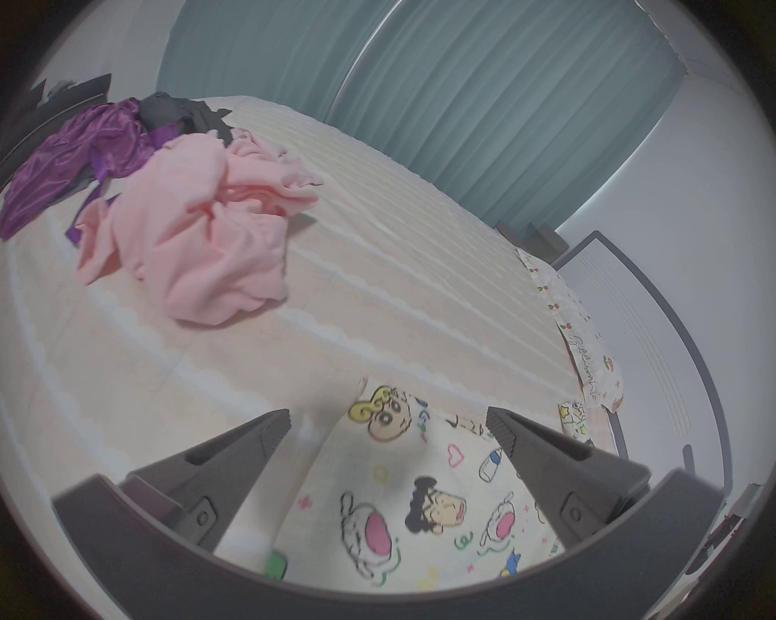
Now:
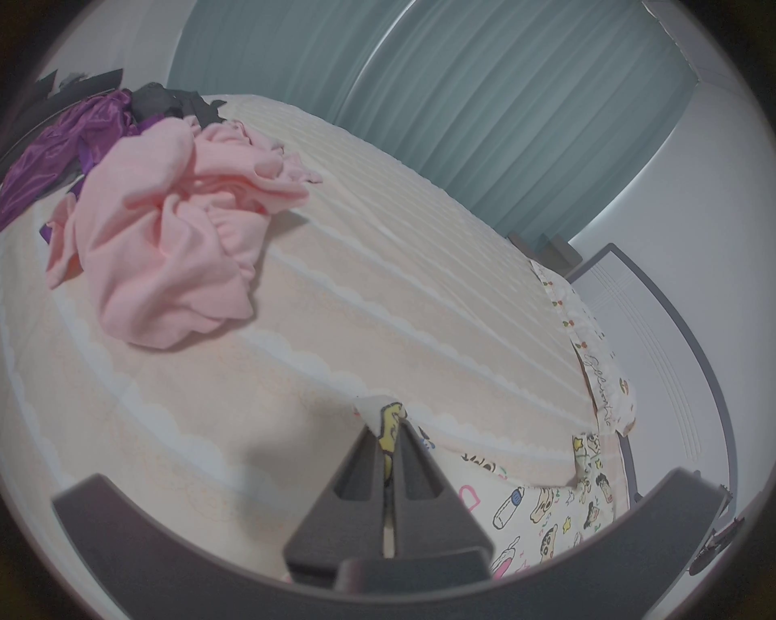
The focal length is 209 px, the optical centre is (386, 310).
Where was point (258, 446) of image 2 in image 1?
[298, 395]
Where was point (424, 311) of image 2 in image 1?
[417, 293]
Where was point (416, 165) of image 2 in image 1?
[406, 160]
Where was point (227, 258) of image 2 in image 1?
[270, 252]
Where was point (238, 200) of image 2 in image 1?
[264, 205]
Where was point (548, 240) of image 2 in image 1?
[535, 229]
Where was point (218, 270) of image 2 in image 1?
[265, 261]
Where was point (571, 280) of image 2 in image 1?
[557, 266]
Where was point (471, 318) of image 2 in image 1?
[458, 300]
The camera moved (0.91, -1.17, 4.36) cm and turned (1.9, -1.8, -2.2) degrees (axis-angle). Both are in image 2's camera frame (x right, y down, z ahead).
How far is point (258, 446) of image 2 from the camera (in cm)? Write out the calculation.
Same point in image 1: (298, 395)
Lens distortion: too large to triangulate
Estimated depth ≈ 8.8 cm
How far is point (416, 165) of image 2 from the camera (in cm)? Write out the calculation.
Same point in image 1: (406, 160)
Lens distortion: too large to triangulate
Estimated depth ≈ 103.0 cm
